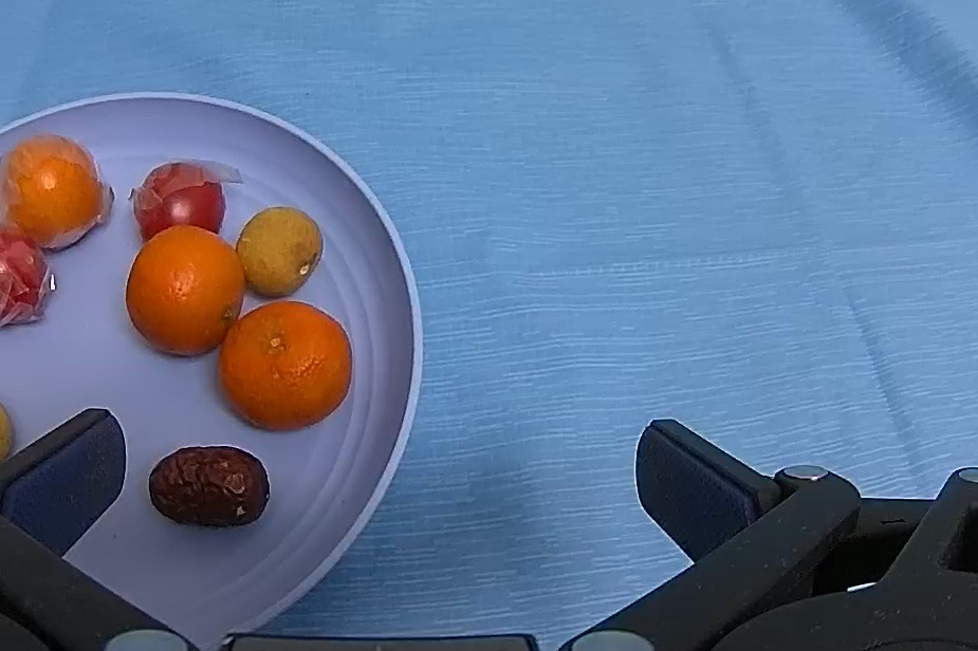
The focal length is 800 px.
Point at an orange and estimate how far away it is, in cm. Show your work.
Position in the image: (284, 365)
Endpoints: (219, 365), (351, 365)
Size in the image = 351 - 219 = 132 px
Actual size ≈ 3.6 cm
Distance from the camera = focal length * actual size / size in the image = 800 * 3.6 / 132 = 21.8 cm
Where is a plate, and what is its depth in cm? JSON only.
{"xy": [215, 583], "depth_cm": 19.3}
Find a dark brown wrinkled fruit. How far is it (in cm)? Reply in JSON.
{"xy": [220, 488], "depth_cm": 19.5}
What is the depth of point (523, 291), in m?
0.250
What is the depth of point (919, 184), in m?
0.270
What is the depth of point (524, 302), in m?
0.248
